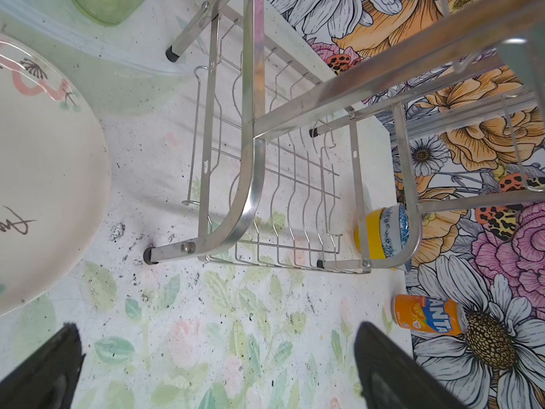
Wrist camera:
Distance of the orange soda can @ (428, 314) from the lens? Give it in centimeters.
64.2 centimeters.

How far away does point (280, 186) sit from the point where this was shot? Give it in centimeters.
About 44.9 centimeters.

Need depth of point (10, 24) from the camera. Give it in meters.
Close to 0.190 meters.

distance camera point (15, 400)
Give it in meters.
0.059 meters, roughly.

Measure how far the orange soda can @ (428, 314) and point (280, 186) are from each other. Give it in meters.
~0.417 meters

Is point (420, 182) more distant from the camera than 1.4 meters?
no

